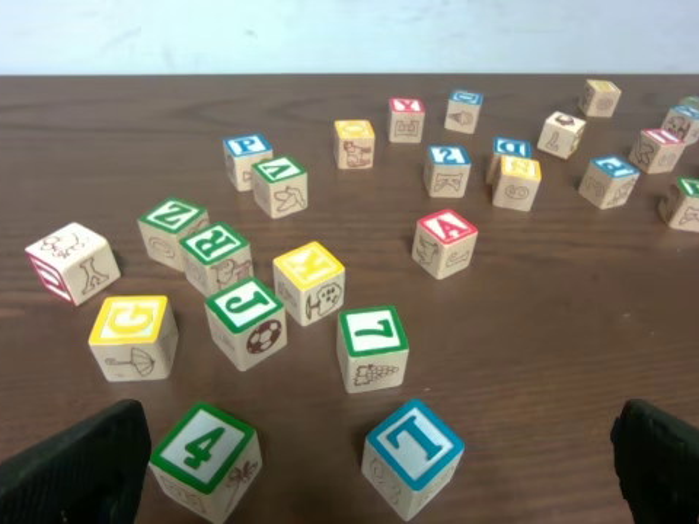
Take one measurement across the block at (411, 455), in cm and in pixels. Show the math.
Actual size ≈ 3.9 cm
Edge pixels: (376, 488), (445, 425)
Size in pixels = √((445 − 376)² + (488 − 425)²) = 93 px
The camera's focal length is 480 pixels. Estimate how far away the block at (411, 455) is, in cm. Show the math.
Distance from the camera = focal length × actual size ÷ size in pixels = 480 × 3.9 ÷ 93 = 20.1 cm
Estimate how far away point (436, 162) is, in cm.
36.0
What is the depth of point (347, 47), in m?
0.546
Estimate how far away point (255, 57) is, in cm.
53.2
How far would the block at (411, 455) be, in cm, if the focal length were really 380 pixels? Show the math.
Distance from the camera = focal length × actual size ÷ size in pixels = 380 × 3.9 ÷ 93 = 15.9 cm
